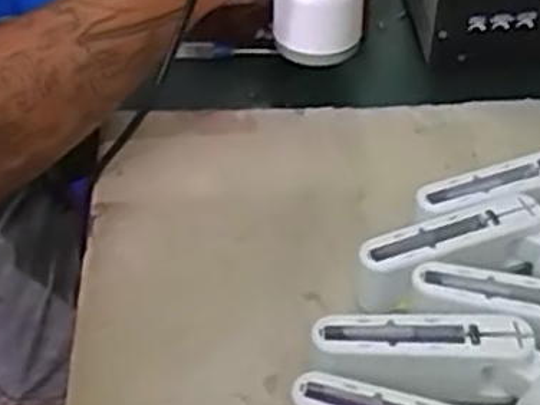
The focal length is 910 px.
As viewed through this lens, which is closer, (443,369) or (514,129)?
(443,369)

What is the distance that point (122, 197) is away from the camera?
1.808ft

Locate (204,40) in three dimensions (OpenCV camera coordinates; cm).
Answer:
(-4.7, -11.6, 64.1)

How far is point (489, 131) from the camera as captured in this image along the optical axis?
1.954 feet

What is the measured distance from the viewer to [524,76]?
654 mm

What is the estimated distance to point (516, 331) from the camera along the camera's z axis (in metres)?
0.44

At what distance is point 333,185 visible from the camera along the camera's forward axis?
1.841 ft

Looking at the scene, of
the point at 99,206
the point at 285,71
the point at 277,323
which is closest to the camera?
the point at 277,323

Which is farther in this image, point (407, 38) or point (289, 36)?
point (407, 38)

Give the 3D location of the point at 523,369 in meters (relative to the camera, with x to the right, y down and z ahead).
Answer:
(0.118, 0.078, 0.436)

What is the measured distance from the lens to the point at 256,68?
2.175ft

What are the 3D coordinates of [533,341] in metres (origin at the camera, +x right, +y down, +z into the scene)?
(0.124, 0.065, 0.440)

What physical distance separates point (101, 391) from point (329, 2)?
0.885 ft

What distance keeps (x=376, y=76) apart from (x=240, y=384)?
0.988ft

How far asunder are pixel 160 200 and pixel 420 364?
198 mm

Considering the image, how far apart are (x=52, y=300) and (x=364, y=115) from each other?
0.27 m

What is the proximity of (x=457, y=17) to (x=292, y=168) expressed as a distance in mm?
150

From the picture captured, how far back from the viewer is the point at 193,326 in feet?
1.62

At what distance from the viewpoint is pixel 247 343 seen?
0.48 metres

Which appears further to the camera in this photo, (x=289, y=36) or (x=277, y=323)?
(x=289, y=36)

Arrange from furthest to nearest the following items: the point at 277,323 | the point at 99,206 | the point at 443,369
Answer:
the point at 99,206
the point at 277,323
the point at 443,369

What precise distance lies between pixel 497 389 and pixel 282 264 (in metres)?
0.13

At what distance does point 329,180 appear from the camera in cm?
56.5
